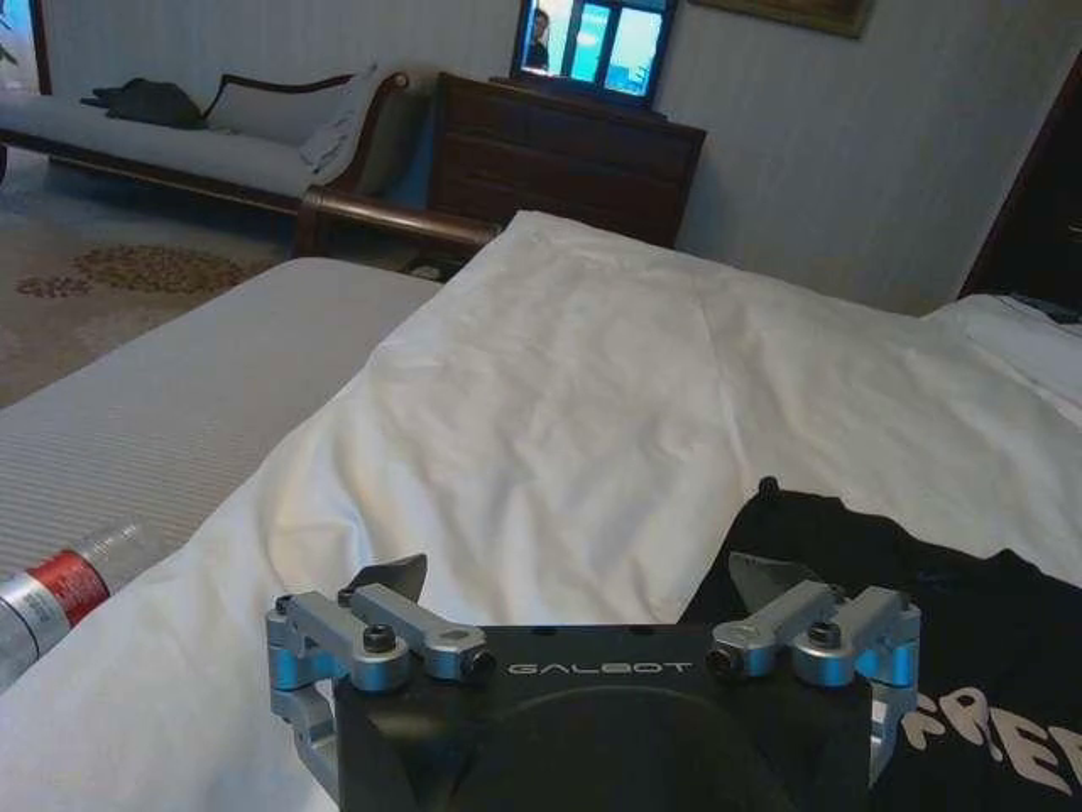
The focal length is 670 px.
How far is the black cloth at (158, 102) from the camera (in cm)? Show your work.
Physical size ~ 48.3 cm
Opposite edges: (93, 92), (198, 109)
Size in pixels = sqrt((198 - 93)**2 + (109 - 92)**2) = 106 px
Depth = focal length * physical size / size in pixels = 670 * 48.3 / 106 = 305.3 cm
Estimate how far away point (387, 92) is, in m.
2.569
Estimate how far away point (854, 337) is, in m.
1.182
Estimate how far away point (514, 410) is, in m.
0.654
